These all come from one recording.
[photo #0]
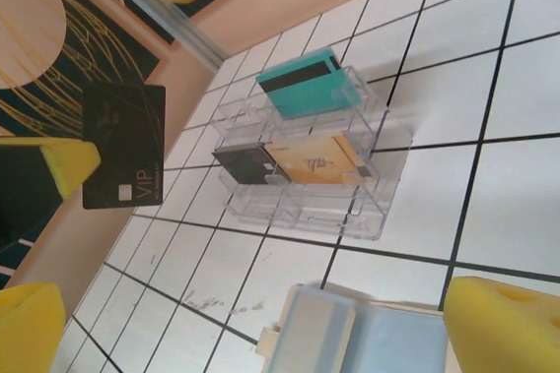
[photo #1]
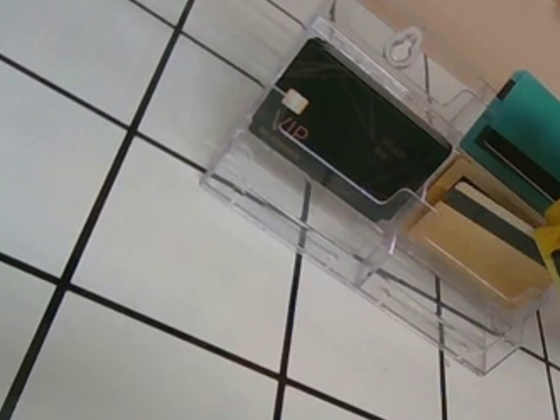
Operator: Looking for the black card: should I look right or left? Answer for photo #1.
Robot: right
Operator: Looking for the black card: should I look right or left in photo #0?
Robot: left
